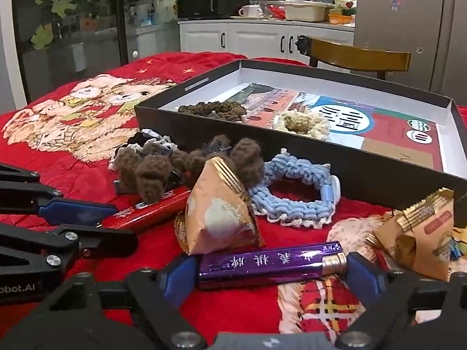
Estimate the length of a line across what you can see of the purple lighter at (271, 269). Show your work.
Real span ~ 1.8 cm
Opposite edges: (270, 249), (273, 284)
Span in the image = sqrt((273 - 270)**2 + (284 - 249)**2) = 35 px
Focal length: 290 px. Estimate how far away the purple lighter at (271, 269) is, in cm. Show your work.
Depth = focal length * real span / span in the image = 290 * 1.8 / 35 = 14.9 cm
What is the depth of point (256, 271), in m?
0.14
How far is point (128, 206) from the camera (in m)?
0.20
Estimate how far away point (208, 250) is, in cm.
13.5
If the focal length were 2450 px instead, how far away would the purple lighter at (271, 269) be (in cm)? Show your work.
Depth = focal length * real span / span in the image = 2450 * 1.8 / 35 = 126.0 cm
